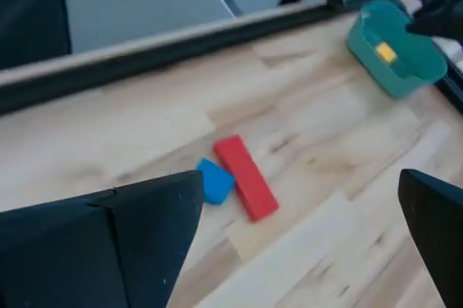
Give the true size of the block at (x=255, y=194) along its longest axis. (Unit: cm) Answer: 9.1 cm.
